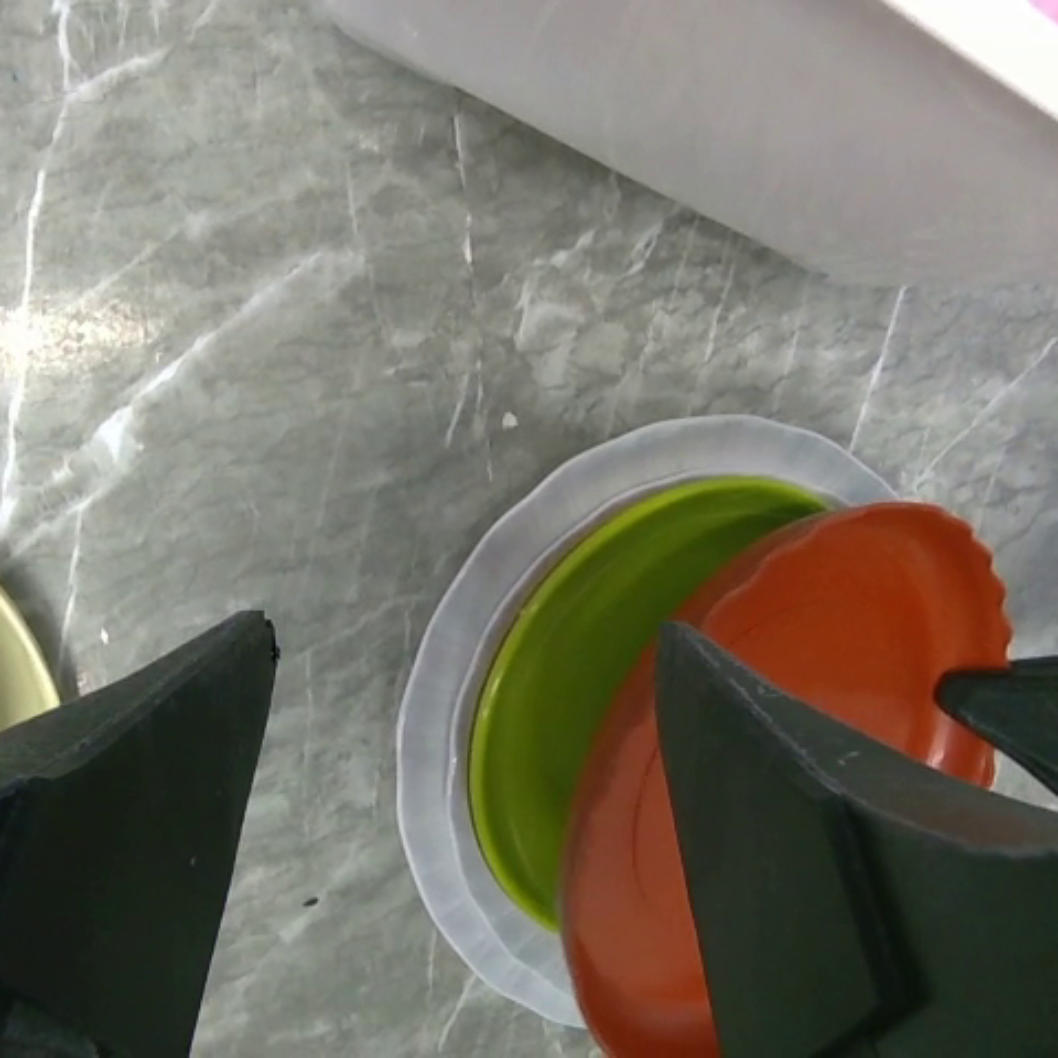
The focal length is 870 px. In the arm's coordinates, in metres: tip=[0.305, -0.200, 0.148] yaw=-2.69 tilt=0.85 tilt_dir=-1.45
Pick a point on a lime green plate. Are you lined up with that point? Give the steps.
Lime green plate: pixel (567, 655)
Spot straight below the gripper: (334, 552)
Gap right in the picture ≈ 0.049 m
Gap up in the picture ≈ -0.022 m
Picture right, in the arm's axes = (cos(yaw), sin(yaw)) = (cos(-2.69), sin(-2.69)) = (-0.900, -0.436)
Picture up, in the arm's axes = (-sin(yaw), cos(yaw)) = (0.436, -0.900)
Move = gap right * picture right + gap up * picture up = 0.049 * (-0.900, -0.436) + (-0.022) * (0.436, -0.900) = (-0.054, -0.002) m
Goal = tip + move = (0.305, -0.200) + (-0.054, -0.002) = (0.251, -0.202) m
Distance to move = sqrt((-0.054)^2 + (-0.002)^2) = 0.054 m
Lined up (within 0.02 m)? 0.054 >= 0.02, so no
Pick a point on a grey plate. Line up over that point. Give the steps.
Grey plate: pixel (512, 953)
Spot straight below the gripper: (334, 552)
Gap right in the picture ≈ 0.047 m
Gap up in the picture ≈ -0.122 m
Picture right, in the arm's axes = (cos(yaw), sin(yaw)) = (cos(-2.69), sin(-2.69)) = (-0.900, -0.436)
Picture up, in the arm's axes = (-sin(yaw), cos(yaw)) = (0.436, -0.900)
Move = gap right * picture right + gap up * picture up = 0.047 * (-0.900, -0.436) + (-0.122) * (0.436, -0.900) = (-0.095, 0.089) m
Goal = tip + move = (0.305, -0.200) + (-0.095, 0.089) = (0.210, -0.111) m
Distance to move = sqrt((-0.095)^2 + 0.089^2) = 0.130 m
Lined up before the move (within 0.02 m)? 0.130 >= 0.02, so no
